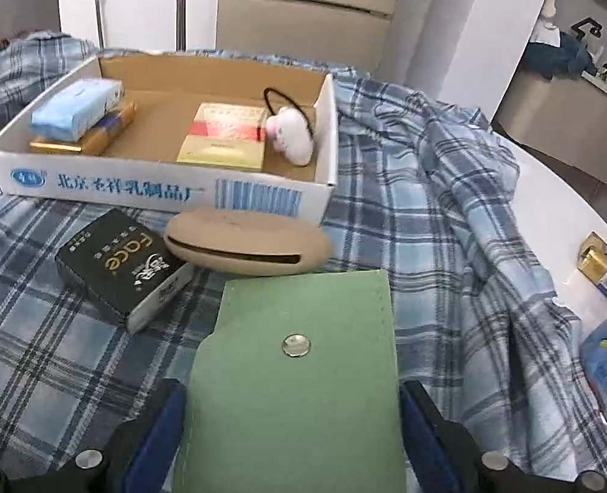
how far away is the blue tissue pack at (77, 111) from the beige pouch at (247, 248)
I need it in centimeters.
17.5 cm
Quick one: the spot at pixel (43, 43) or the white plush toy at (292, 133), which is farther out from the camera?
the spot at pixel (43, 43)
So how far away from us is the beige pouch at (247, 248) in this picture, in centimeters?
15.7 cm
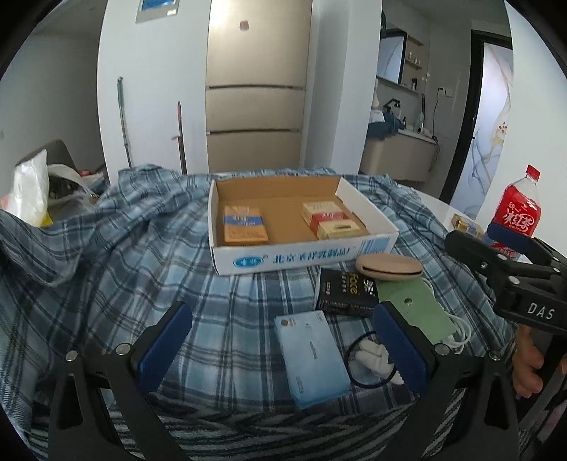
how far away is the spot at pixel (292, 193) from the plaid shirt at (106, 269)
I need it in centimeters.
32.6 cm
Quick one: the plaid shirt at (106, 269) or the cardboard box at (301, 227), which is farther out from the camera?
the cardboard box
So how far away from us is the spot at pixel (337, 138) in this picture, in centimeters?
125.7 cm
